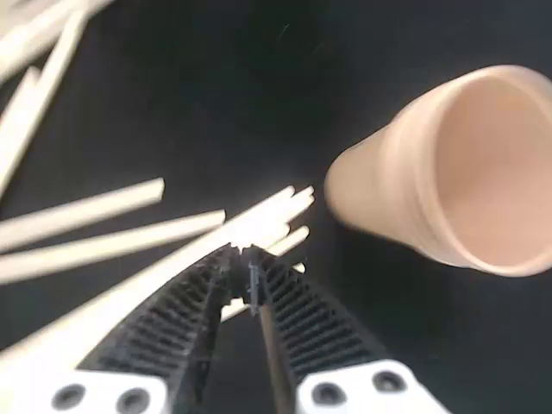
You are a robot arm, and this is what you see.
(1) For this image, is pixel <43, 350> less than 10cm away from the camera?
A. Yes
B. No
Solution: B
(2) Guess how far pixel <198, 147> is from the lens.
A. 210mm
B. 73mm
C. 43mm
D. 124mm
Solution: A
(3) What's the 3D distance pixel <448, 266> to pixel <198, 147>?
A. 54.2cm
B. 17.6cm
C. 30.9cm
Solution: B
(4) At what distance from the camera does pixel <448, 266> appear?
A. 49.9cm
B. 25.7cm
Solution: B
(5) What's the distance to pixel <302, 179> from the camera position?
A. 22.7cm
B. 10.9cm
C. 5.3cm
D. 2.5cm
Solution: A
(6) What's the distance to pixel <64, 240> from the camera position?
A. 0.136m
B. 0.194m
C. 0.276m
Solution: B
